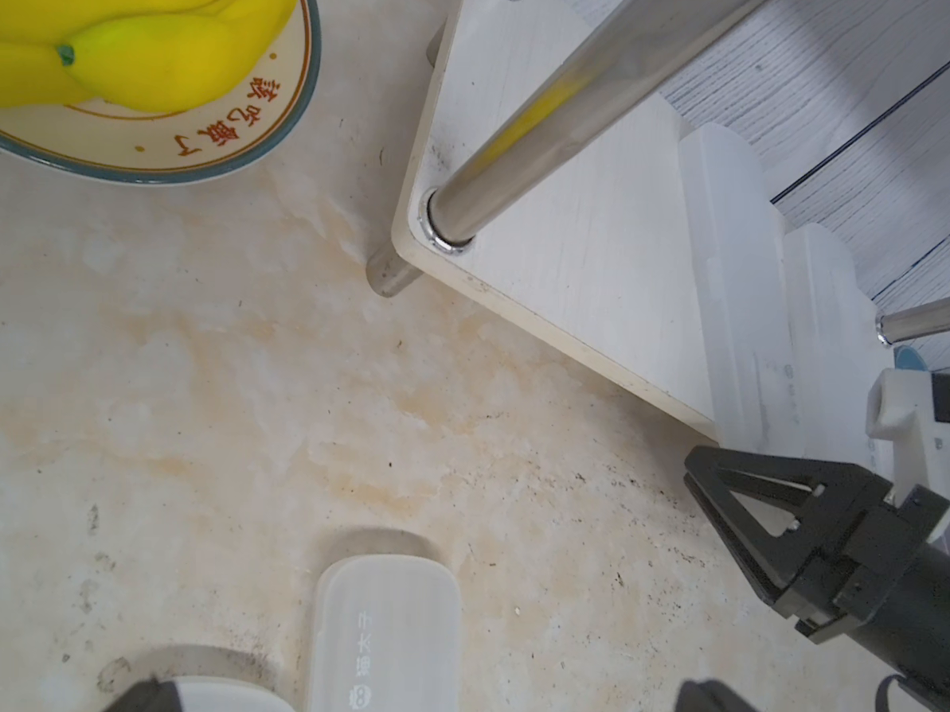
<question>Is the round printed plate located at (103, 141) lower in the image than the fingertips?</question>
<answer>no</answer>
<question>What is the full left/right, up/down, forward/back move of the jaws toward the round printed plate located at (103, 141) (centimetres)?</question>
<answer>left by 12.8 / up by 7.5 / forward by 18.1</answer>
